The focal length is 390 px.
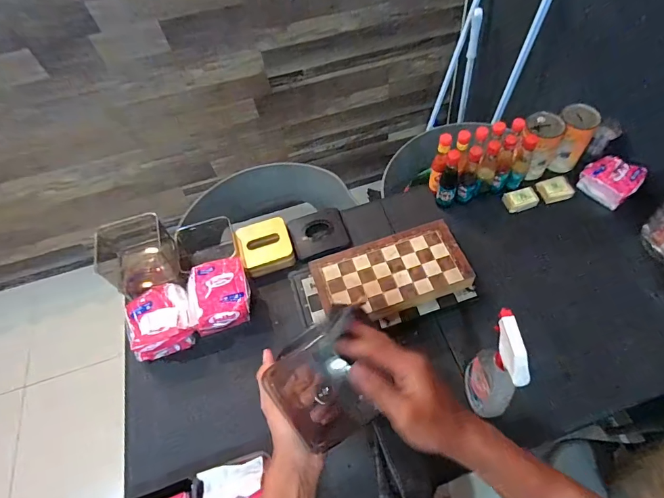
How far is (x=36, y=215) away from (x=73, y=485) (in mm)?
1013

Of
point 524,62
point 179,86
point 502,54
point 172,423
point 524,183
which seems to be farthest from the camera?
point 179,86

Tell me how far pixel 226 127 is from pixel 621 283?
138.8 cm

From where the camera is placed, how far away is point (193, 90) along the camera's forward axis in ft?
4.595

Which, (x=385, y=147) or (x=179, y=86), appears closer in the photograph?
(x=179, y=86)

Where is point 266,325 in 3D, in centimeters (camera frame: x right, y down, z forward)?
(-13.0, 15.6, 81.1)

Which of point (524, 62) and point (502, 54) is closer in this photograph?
point (524, 62)

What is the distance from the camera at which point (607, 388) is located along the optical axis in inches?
35.82

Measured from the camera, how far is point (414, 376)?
350mm

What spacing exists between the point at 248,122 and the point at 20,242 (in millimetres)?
1054

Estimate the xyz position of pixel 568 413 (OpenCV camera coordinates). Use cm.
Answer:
(61.1, 42.4, 96.6)

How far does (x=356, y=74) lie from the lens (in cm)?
149.8

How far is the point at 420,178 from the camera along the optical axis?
103.9cm

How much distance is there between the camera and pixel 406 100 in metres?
1.606

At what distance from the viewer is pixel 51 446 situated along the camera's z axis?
147.2cm

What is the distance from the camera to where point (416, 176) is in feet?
3.409

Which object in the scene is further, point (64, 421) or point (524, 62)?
point (64, 421)

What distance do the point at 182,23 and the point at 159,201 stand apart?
670 mm

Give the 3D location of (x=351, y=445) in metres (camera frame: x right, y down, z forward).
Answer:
(0.034, 0.319, 0.637)

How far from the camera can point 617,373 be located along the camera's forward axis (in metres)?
0.884

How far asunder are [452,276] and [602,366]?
0.530 metres

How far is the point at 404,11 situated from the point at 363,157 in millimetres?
602

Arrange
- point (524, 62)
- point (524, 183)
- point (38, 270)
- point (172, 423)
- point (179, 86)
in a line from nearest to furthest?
point (172, 423)
point (524, 183)
point (524, 62)
point (179, 86)
point (38, 270)
